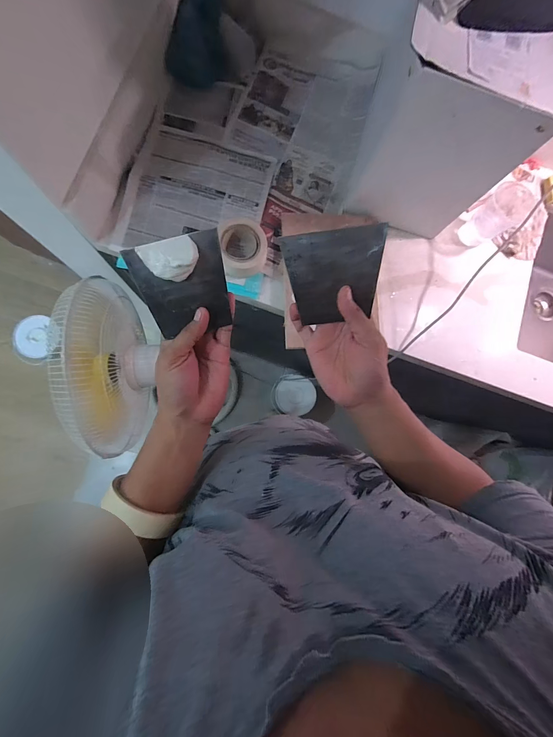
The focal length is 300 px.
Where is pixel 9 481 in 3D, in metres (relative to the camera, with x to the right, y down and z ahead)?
(-1.368, 0.578, 1.559)

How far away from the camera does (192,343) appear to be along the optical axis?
0.325 meters

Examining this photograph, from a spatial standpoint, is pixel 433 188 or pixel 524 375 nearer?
pixel 433 188

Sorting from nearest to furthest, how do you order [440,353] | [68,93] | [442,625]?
1. [442,625]
2. [68,93]
3. [440,353]

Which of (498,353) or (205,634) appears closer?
(205,634)

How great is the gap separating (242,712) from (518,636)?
15.9 cm

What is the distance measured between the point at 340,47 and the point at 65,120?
617 millimetres

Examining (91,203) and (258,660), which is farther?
(91,203)

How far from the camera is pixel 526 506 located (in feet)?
1.024

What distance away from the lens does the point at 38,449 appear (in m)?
1.575

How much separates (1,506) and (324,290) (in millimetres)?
2056

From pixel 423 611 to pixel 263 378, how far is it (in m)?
1.281

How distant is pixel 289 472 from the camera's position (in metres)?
0.343

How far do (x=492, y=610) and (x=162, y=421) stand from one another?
308mm

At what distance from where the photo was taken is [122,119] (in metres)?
0.596

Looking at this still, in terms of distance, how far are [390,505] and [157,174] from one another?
2.451 feet

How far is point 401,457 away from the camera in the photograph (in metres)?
0.369

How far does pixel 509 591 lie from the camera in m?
0.195

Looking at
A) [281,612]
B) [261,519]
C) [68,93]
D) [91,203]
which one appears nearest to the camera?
[281,612]

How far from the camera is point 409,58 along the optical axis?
42.4 cm

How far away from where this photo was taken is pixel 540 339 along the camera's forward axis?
1.028m

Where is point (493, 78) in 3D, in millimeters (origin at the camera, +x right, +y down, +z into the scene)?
(311, -416, 436)

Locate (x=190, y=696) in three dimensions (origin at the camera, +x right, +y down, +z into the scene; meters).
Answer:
(-0.047, 0.180, 0.167)
